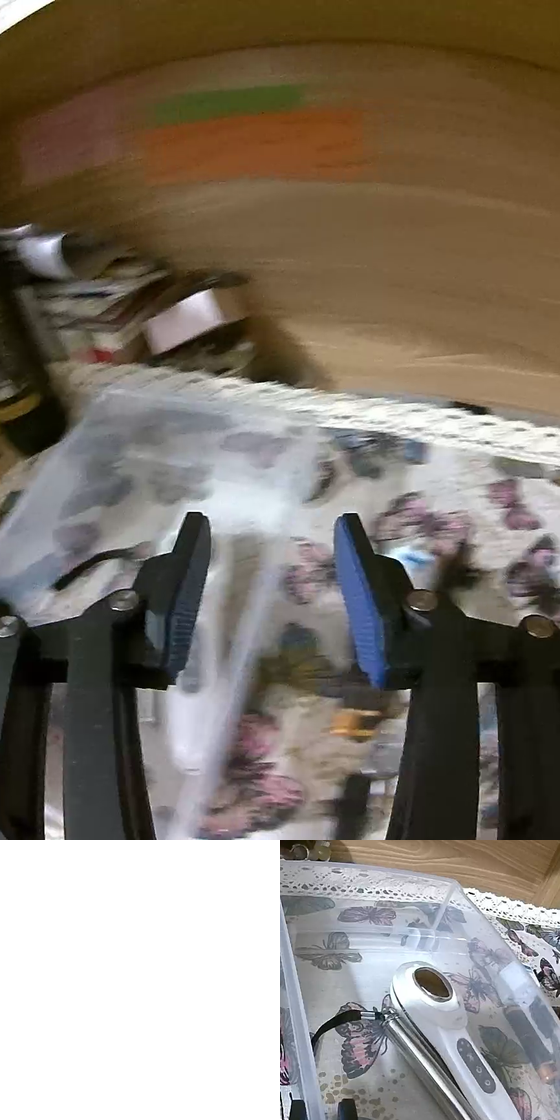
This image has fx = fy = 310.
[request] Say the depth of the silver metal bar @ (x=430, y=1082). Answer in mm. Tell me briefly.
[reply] Looks like 189 mm.
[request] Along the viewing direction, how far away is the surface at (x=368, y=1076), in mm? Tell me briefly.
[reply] Roughly 185 mm from the viewpoint.
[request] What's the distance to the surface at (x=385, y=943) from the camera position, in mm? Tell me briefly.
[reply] 287 mm, roughly.
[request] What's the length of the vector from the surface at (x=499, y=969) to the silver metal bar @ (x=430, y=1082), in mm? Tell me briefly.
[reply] approx 101 mm
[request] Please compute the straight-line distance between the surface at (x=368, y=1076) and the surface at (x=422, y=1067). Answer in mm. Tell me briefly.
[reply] Just about 35 mm.
